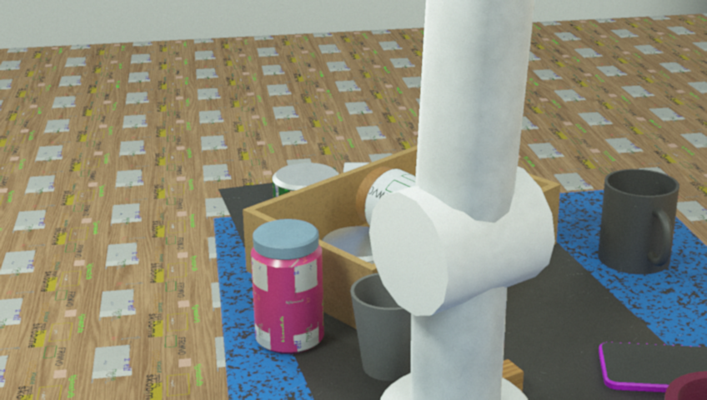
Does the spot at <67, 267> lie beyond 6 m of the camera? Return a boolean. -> false
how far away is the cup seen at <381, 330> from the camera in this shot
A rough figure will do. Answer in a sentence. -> Relative to the camera, the cup seen at <381, 330> sits at a depth of 0.97 m.
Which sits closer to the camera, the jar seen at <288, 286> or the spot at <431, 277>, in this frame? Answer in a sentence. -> Of the jar seen at <288, 286> and the spot at <431, 277>, nearest the camera position is the spot at <431, 277>.
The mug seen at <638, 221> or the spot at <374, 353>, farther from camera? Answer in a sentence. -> Measured from the camera, the farther of the mug seen at <638, 221> and the spot at <374, 353> is the mug seen at <638, 221>.
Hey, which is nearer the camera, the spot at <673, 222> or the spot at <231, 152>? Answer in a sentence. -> For the spot at <673, 222> versus the spot at <231, 152>, closer to the camera is the spot at <673, 222>.
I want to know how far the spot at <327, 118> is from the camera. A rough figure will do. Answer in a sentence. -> Along the camera's viewing axis, the spot at <327, 118> is 4.47 m out.
